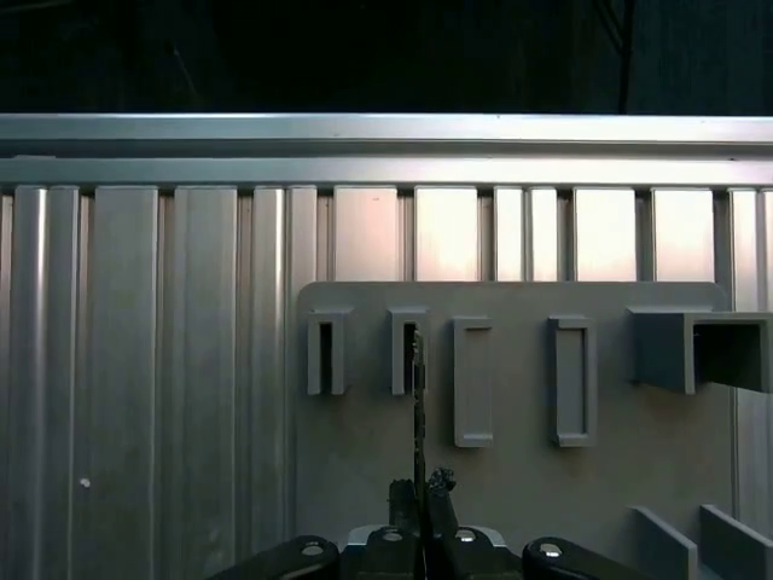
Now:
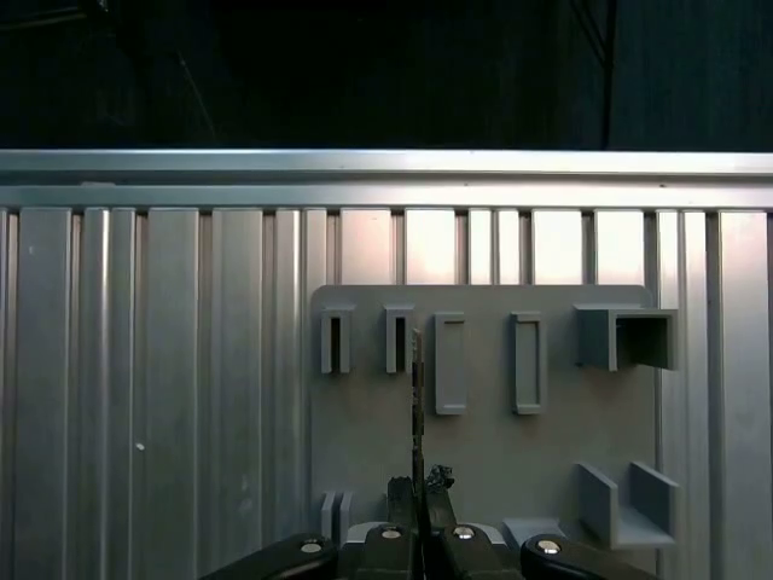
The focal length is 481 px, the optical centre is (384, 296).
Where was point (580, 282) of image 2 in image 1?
[634, 278]
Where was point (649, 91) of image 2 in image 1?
[668, 81]
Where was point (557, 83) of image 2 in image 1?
[571, 74]
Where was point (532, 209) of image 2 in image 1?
[573, 187]
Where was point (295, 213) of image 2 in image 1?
[277, 192]
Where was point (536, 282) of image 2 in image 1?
[579, 278]
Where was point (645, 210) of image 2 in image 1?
[715, 189]
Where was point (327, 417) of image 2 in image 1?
[317, 449]
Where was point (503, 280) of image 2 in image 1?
[537, 276]
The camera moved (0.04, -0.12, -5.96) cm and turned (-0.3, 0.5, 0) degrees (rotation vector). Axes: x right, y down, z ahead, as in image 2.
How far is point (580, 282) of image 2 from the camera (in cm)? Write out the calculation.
Same point in image 1: (634, 278)
Lens distortion: small
Without the rotation = (634, 278) rotated by (0.3, -0.5, 0) degrees = (629, 276)
Shift in x = 629 - 580 = 49 px
Pixels from centre = 629 - 384 = 245 px
Depth = (focal length * move right - pixels from centre * move ahead) / shift = (481 * 0.04 - 245 * (-5.96)) / 49 = (19.24 - (-1460.2)) / 49 = 1479.44 / 49 = 30.2 cm
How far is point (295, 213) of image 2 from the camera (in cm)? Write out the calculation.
Same point in image 1: (277, 192)
Lens distortion: small
Without the rotation = (277, 192) rotated by (0.3, -0.5, 0) degrees = (272, 189)
Shift in y = 189 - 213 = -24 px
Pixels from centre = 189 - 296 = -107 px
Depth = (focal length * move down - pixels from centre * move ahead) / shift = (481 * (-0.12) - (-107) * (-5.96)) / (-24) = (-57.72 - 637.72) / (-24) = -695.44 / (-24) = 29.0 cm
